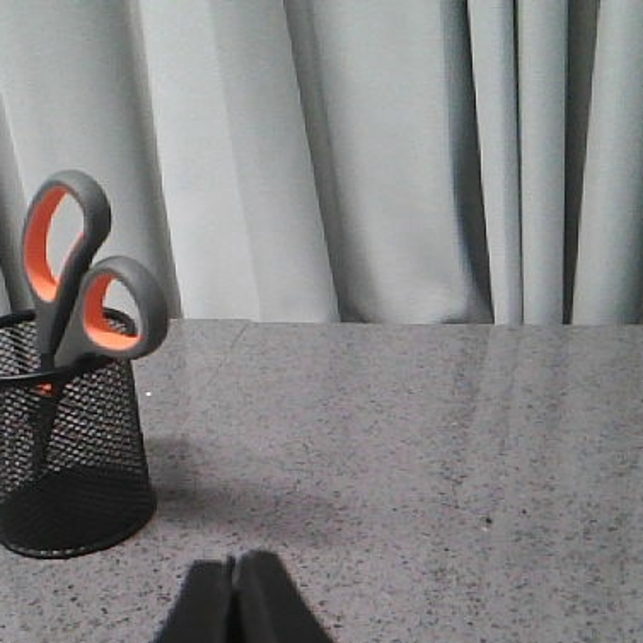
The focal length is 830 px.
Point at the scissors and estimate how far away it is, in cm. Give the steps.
Location: (74, 328)
Edge pixels: (76, 171), (106, 356)
Span in pixels = √((106 - 76)² + (356 - 171)²) = 187 px
Physical span ≈ 7.3 cm
Distance = focal length × physical span / span in pixels = 830 × 7.3 / 187 = 32.4 cm
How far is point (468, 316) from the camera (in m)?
0.664
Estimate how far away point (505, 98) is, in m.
0.565
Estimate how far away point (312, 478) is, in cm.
44.1
